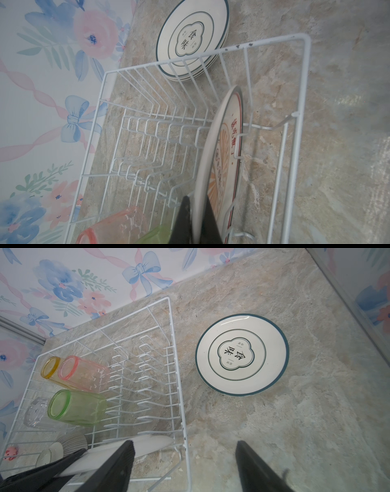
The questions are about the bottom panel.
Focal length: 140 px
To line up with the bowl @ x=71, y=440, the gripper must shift left.
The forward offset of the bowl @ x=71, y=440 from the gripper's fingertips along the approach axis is 16.5 centimetres.
